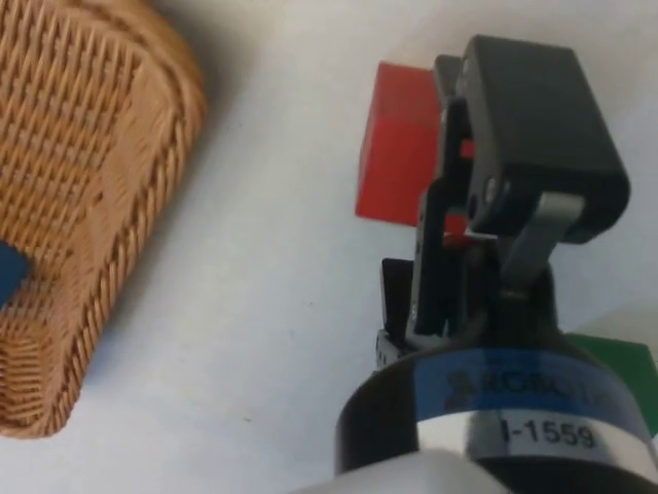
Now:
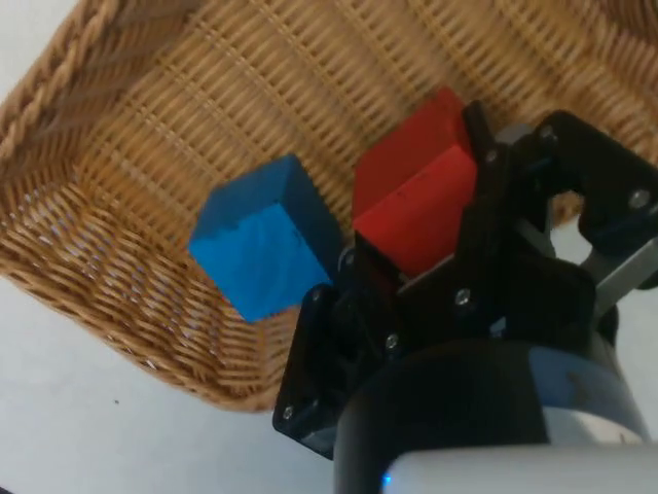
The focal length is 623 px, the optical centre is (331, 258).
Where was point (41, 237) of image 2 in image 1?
out of view
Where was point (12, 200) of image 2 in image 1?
out of view
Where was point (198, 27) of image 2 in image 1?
out of view
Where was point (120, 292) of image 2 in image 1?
out of view
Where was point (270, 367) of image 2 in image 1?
[46, 395]
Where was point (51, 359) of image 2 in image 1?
out of view
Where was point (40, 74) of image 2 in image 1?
out of view
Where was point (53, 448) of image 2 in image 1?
out of view
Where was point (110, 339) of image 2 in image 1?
out of view
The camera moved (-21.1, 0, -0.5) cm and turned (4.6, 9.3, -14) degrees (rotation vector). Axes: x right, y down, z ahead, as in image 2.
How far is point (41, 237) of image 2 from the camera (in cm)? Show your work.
In image 1: out of view, so can't triangulate
Depth by eye: about 30.8 cm
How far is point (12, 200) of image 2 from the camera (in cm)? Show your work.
In image 1: out of view, so can't triangulate
Depth by eye: about 29.4 cm
